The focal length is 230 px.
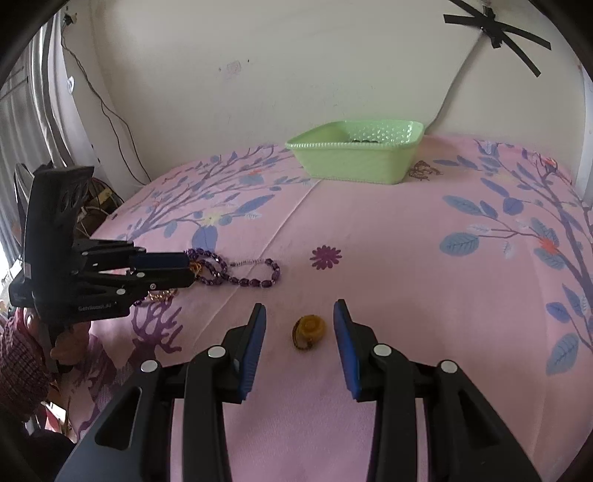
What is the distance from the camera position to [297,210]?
0.243m

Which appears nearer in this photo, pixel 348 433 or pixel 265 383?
pixel 348 433

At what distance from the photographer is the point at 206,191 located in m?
0.371

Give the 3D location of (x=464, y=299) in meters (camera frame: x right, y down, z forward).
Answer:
(0.110, 0.030, 0.119)

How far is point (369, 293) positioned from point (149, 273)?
0.542 ft

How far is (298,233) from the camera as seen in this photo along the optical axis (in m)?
0.213

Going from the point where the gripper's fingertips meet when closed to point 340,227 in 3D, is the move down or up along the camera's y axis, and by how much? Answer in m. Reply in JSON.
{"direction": "up", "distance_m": 0.060}

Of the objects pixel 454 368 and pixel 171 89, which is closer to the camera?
pixel 454 368

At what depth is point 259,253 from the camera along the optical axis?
0.205 meters

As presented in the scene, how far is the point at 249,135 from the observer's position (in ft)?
1.540

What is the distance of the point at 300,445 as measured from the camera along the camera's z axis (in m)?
0.086

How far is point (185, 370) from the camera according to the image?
0.237ft

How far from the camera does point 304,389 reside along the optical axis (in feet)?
0.362

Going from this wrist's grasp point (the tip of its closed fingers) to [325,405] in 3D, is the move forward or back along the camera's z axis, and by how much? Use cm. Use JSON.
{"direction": "back", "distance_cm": 2.9}

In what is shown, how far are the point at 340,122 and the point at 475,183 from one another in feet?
0.831

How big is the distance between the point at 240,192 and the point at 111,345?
26.6cm

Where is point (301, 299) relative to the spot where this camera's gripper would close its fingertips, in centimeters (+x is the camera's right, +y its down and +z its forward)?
(0.1, -0.5, 2.8)

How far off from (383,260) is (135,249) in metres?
0.215

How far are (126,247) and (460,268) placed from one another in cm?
28.5

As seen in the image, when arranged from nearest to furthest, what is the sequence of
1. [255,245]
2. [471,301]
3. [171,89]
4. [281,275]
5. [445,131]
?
[471,301]
[281,275]
[255,245]
[445,131]
[171,89]

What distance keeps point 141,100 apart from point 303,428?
83.5 centimetres

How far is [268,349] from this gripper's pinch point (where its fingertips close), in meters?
0.032

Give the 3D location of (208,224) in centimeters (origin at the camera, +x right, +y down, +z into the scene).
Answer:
(-11.5, -3.7, 27.4)

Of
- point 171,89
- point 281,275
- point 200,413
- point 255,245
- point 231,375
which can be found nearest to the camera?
point 200,413

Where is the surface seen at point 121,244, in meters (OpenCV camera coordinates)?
(-0.174, -0.008, 0.175)

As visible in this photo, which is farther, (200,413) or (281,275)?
(281,275)

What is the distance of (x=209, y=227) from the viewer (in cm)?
26.8
